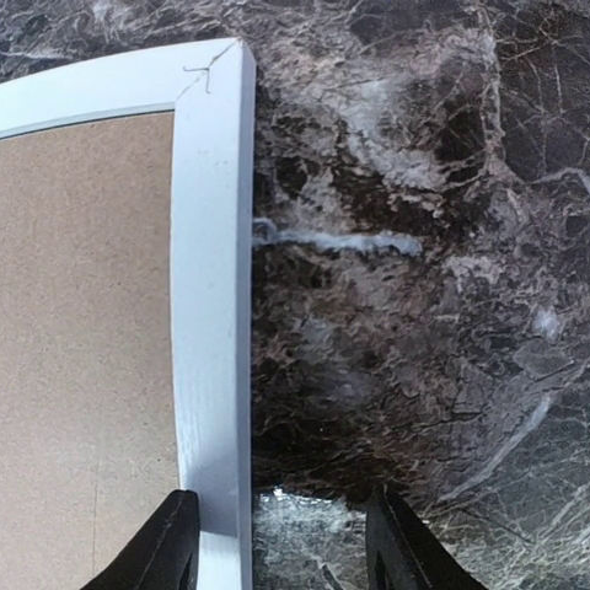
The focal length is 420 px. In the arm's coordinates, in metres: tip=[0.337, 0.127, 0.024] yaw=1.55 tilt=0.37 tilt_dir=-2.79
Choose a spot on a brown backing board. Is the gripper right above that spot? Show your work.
Brown backing board: pixel (37, 427)
Going straight down, the gripper lands at: (290, 481)
Error right in the picture ≈ -0.077 m
Error up in the picture ≈ 0.010 m
Picture right, in the arm's axes = (cos(yaw), sin(yaw)) = (cos(1.55), sin(1.55)) = (0.021, 1.000)
Picture up, in the arm's axes = (-sin(yaw), cos(yaw)) = (-1.000, 0.021)
Move = error right × picture right + error up × picture up = -0.077 × (0.021, 1.000) + 0.010 × (-1.000, 0.021) = (-0.012, -0.077) m
New position = tip + move = (0.337, 0.127) + (-0.012, -0.077) = (0.325, 0.050) m
Length of the move = √((-0.012)² + (-0.077)²) = 0.078 m
Lined up (within 0.02 m)? 0.078 ≥ 0.02, so no
